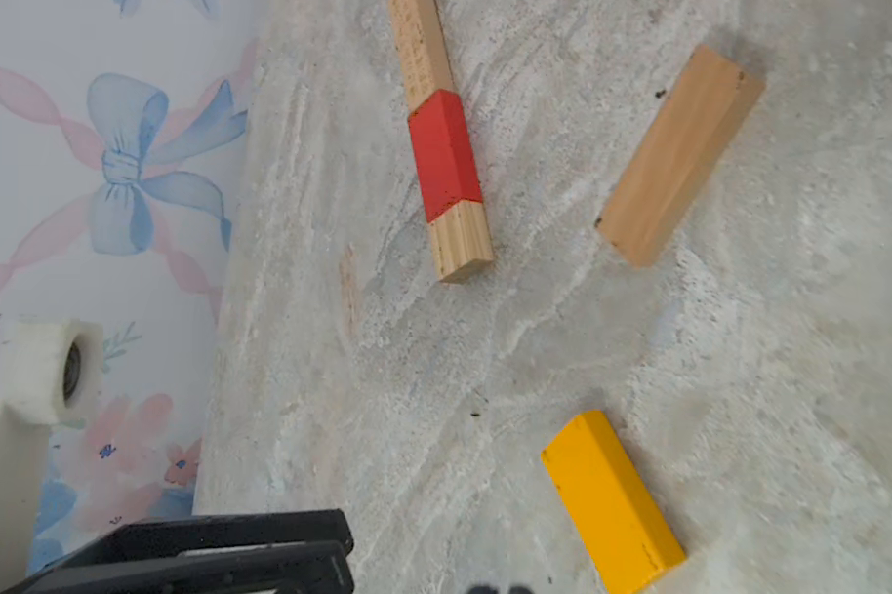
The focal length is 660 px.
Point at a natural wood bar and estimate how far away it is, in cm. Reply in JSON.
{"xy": [681, 155], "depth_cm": 24.3}
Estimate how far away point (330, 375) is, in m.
0.436
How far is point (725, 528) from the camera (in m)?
0.235
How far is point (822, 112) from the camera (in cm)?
22.0
